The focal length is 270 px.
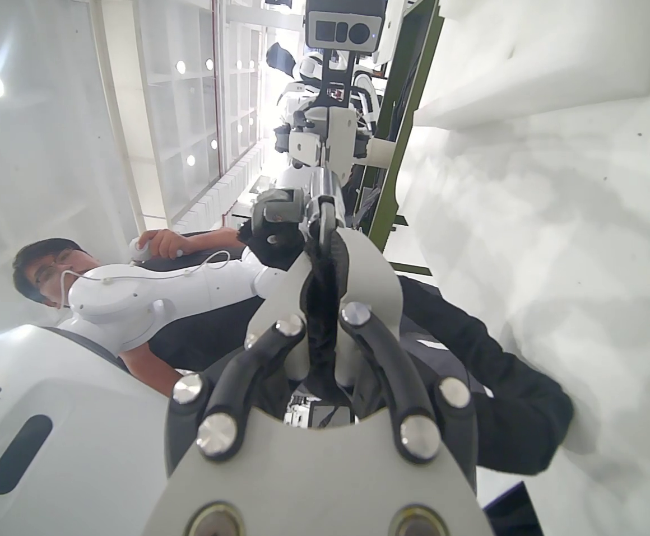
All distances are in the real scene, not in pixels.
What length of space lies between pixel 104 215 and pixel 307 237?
18.521 feet

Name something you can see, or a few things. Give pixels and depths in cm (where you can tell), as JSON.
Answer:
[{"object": "metal lock", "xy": [325, 193], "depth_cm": 13.0}, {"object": "white foam block", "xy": [527, 42]}]

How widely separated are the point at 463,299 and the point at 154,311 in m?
0.474

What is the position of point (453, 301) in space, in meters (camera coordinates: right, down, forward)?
(0.139, 0.036, 0.292)

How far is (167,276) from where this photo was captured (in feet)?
1.489

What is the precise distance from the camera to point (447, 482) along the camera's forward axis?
0.172 feet

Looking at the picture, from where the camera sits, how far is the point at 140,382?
333mm

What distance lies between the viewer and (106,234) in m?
4.410

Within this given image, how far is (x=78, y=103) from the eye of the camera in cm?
350.8

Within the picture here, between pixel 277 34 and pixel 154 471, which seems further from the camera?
pixel 277 34

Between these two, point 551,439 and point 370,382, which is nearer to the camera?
point 370,382

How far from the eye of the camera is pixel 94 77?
142.78 inches

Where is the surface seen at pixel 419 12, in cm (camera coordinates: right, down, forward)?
(23.9, -63.9, 61.2)

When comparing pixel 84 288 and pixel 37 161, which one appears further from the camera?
pixel 37 161

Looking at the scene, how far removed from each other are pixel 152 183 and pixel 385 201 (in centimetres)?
550.1

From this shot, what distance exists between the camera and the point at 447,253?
0.314 m

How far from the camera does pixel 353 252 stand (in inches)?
4.02

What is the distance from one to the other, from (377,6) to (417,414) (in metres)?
0.286
